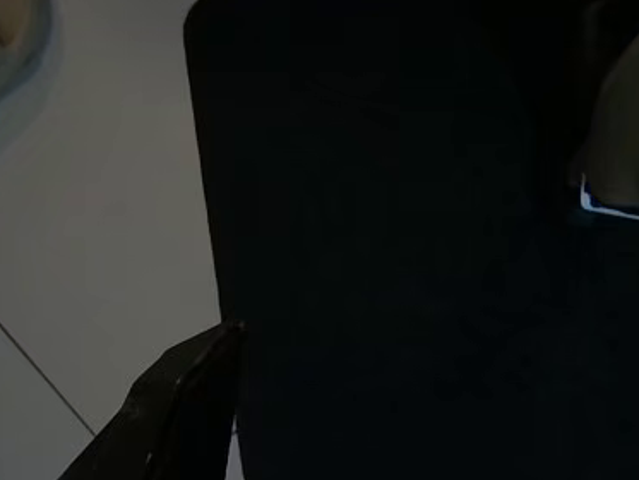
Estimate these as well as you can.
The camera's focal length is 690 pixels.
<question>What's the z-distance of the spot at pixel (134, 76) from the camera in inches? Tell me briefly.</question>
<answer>It's about 21in away.</answer>
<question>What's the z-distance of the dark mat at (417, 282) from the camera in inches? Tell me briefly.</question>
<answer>It's about 23in away.</answer>
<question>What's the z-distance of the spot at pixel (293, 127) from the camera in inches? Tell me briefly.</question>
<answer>It's about 22in away.</answer>
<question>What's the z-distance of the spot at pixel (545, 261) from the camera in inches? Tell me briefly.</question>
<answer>It's about 22in away.</answer>
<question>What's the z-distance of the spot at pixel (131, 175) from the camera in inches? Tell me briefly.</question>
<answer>It's about 22in away.</answer>
